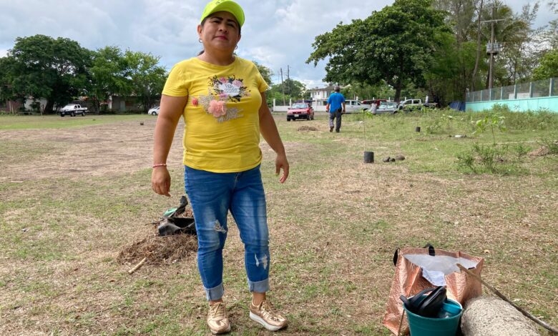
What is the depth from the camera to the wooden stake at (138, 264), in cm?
316.5
